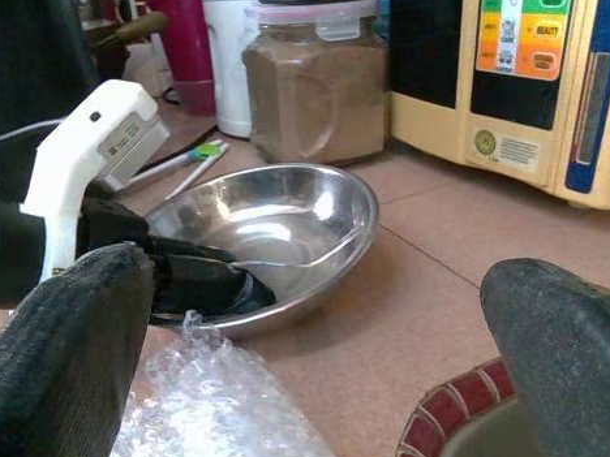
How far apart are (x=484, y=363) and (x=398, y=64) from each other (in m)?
0.297

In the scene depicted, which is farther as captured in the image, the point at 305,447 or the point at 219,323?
the point at 219,323

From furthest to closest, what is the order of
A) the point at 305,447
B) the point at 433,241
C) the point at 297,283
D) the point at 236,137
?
1. the point at 236,137
2. the point at 433,241
3. the point at 297,283
4. the point at 305,447

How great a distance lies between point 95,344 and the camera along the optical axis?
71 millimetres

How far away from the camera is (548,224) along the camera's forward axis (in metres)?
0.368

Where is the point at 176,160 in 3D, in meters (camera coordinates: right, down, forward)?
(-0.126, -0.066, 0.507)

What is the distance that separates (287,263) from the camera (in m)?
0.322

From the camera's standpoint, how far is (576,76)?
0.326 m

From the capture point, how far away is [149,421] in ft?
0.627

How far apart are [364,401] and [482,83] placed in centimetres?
25.8

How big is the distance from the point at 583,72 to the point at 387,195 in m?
0.162

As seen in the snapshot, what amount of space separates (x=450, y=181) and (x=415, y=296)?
6.61 inches

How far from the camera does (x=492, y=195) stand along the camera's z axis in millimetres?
412

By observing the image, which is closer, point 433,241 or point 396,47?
point 433,241

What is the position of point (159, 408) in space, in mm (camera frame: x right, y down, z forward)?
(-55, 68, 194)

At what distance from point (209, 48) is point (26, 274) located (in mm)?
504

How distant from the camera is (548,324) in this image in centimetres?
7.8

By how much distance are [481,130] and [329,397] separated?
0.250m

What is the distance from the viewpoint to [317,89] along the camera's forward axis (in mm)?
439

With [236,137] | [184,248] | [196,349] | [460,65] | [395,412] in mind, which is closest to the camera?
[196,349]

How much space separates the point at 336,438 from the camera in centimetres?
21.8

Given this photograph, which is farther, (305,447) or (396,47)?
(396,47)

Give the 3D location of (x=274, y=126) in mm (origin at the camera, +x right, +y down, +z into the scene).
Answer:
(-28, -91, 468)
